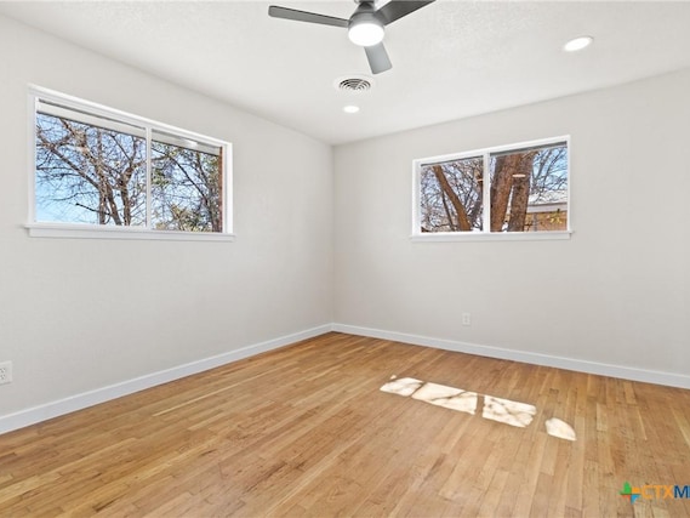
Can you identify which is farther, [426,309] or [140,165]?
[426,309]

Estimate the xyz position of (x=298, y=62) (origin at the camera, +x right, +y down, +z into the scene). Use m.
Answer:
(-0.36, -1.50, 2.73)

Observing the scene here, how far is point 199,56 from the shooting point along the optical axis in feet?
8.62

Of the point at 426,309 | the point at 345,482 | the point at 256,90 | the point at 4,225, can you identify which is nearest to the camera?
the point at 345,482

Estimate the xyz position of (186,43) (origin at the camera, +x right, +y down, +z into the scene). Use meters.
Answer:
(-1.11, -1.50, 2.46)

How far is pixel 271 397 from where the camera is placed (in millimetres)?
2725

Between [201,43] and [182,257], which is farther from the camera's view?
[182,257]

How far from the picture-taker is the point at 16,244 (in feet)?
7.21

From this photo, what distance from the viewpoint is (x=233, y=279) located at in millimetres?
3620

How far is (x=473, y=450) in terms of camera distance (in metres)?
2.03

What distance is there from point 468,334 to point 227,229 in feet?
9.20

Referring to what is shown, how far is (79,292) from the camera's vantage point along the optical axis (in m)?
2.48

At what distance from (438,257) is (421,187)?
35.0 inches

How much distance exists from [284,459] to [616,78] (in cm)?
384

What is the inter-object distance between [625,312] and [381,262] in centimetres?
245

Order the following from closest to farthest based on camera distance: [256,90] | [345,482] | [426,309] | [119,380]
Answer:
[345,482] → [119,380] → [256,90] → [426,309]

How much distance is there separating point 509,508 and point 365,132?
12.8 ft

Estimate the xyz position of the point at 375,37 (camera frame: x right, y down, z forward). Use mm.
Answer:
(161, -1201, 1950)

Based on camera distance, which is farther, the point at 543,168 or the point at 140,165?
the point at 543,168

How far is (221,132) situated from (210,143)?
151mm

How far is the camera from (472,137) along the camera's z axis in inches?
155

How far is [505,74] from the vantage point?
298 centimetres

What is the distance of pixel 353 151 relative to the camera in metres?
4.82
